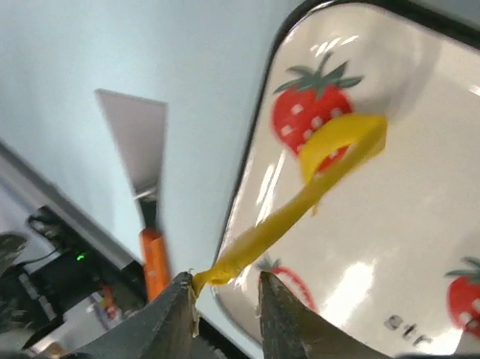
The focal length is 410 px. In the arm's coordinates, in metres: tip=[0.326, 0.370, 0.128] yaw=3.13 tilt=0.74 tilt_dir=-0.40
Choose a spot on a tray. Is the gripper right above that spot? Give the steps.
Tray: at (456, 254)
Going straight down, the gripper lands at: (360, 170)
Offset right in the image: about 0.056 m
Offset up in the image: about -0.028 m
Image right, in the arm's axes = (cos(yaw), sin(yaw)) = (cos(3.13), sin(3.13)) = (-1.000, 0.012)
Image up, in the arm's axes = (-sin(yaw), cos(yaw)) = (-0.012, -1.000)
Move = offset right * image right + offset up * image up = 0.056 * (-1.000, 0.012) + (-0.028) * (-0.012, -1.000) = (-0.056, 0.029) m
Goal = tip + move = (0.326, 0.370) + (-0.056, 0.029) = (0.270, 0.399) m
Distance to move = sqrt((-0.056)^2 + 0.029^2) = 0.063 m
Lined up (within 0.02 m)? 0.063 >= 0.02, so no
